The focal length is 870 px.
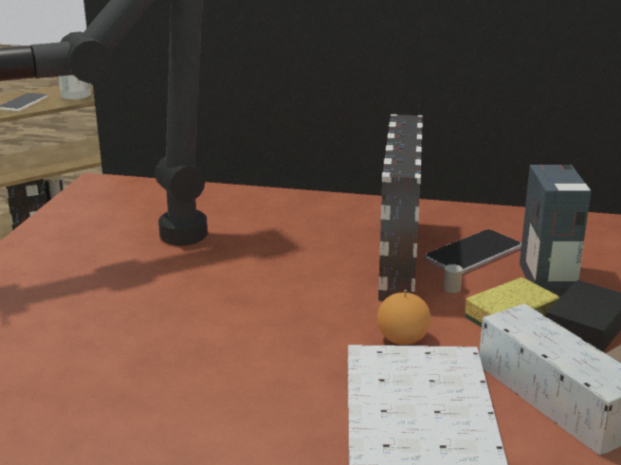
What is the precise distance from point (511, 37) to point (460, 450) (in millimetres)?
856

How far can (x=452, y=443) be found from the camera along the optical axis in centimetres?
92.6

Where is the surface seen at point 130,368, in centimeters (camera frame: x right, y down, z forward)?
(-22.4, 17.0, 109.3)

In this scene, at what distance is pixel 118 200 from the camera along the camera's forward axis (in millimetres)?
1578

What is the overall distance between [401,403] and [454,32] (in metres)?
0.79

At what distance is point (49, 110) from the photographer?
234.4 centimetres

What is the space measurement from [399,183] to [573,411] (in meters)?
0.37

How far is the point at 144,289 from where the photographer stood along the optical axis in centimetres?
127.8

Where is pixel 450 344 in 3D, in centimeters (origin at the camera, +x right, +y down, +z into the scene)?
(18.3, 14.6, 114.2)

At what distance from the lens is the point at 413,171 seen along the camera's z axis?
1.18m

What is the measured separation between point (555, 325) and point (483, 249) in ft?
1.11

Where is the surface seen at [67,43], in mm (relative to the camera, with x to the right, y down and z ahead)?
(-335, -262, 1206)

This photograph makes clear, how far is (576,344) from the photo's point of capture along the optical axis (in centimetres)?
101.0

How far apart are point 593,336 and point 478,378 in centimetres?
18.3

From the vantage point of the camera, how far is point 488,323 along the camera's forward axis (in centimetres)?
105.8

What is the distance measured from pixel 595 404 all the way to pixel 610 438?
0.144 ft

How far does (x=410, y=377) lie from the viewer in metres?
1.04

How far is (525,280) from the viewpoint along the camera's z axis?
1.23 m
